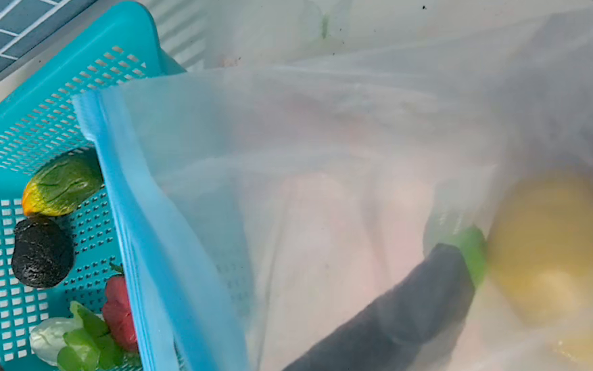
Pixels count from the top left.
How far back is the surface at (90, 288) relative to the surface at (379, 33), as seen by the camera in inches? around 5.5 in
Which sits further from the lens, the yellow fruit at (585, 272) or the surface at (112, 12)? the surface at (112, 12)
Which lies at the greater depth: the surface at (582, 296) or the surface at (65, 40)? the surface at (65, 40)
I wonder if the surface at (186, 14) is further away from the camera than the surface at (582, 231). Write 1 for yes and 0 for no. 1
